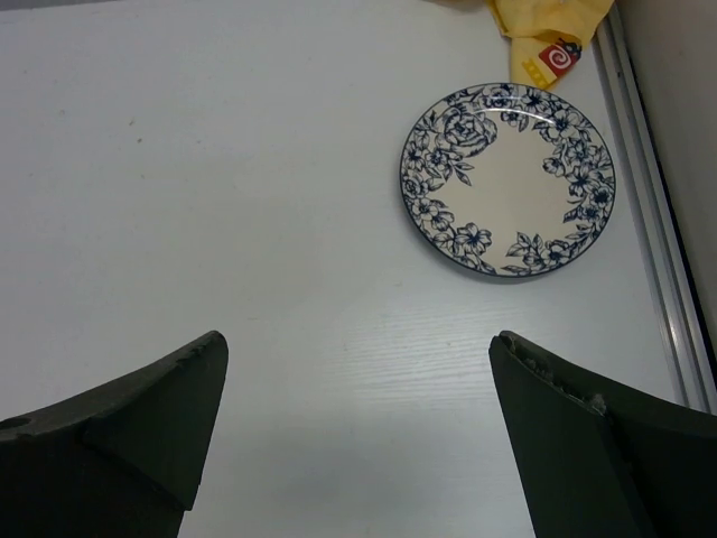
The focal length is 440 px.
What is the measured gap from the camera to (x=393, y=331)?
0.43 meters

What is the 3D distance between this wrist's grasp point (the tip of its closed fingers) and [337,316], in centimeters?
28.7

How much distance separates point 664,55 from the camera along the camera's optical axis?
1.539ft

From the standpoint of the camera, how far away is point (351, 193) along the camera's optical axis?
468mm

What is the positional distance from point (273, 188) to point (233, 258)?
86 millimetres

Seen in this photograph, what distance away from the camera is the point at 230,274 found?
450 mm

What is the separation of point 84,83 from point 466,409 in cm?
56.8

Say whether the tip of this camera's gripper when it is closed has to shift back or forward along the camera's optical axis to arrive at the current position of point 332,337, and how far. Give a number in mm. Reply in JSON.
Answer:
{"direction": "forward", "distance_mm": 280}

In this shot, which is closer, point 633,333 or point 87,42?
point 633,333

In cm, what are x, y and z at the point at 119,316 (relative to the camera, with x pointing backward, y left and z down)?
(-44.2, 24.7, 4.5)

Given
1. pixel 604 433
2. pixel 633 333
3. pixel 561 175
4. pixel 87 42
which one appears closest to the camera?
pixel 604 433

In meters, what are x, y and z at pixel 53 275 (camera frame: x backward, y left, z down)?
(-0.460, 0.328, 0.003)

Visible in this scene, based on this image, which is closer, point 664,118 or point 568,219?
point 568,219

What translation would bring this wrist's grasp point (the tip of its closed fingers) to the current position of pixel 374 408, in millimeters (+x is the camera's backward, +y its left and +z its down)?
(-262, -12, 104)

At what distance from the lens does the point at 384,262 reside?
1.466 feet

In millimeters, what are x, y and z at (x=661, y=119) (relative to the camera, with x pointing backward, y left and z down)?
(-480, -328, -169)

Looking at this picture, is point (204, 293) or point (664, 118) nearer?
point (204, 293)

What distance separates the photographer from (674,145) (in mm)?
466

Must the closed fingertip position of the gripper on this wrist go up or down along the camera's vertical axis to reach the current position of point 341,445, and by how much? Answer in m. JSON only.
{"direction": "down", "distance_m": 0.136}

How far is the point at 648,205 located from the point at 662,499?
472 millimetres

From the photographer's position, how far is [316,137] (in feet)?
1.60

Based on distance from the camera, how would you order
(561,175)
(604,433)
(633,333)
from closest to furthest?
(604,433), (633,333), (561,175)

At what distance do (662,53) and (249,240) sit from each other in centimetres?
48.8

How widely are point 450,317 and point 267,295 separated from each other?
18.3cm

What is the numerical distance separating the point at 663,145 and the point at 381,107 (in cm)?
31.4

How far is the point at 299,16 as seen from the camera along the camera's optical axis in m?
0.53

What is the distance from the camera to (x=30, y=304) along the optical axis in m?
0.45
